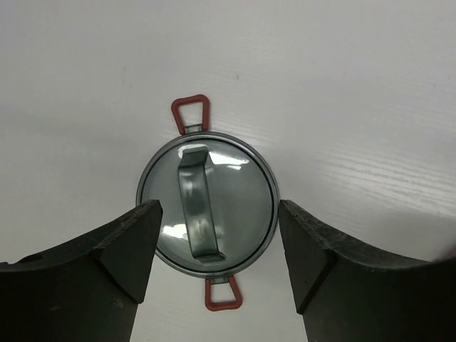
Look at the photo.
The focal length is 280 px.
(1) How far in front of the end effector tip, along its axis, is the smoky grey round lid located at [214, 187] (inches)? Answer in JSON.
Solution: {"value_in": 3.4}
